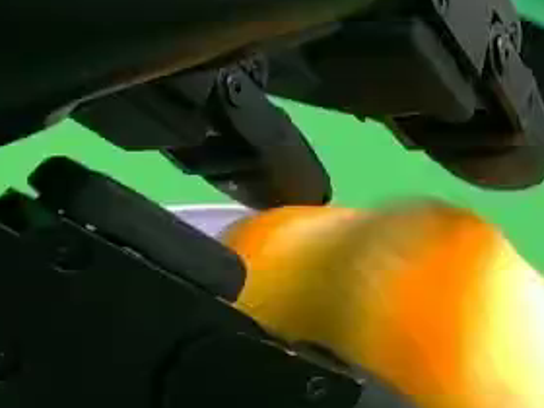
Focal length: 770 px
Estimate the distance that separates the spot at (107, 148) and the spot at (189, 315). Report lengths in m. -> Roughly 0.279 m in a straight line.
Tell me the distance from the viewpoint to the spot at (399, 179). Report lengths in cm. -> Looks like 41.1 cm.
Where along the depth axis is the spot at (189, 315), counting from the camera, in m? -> About 0.096 m.
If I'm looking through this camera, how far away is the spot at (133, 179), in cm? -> Looks like 34.0 cm.
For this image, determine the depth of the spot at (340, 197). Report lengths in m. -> 0.371 m, roughly.
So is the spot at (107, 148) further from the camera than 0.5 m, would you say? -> no
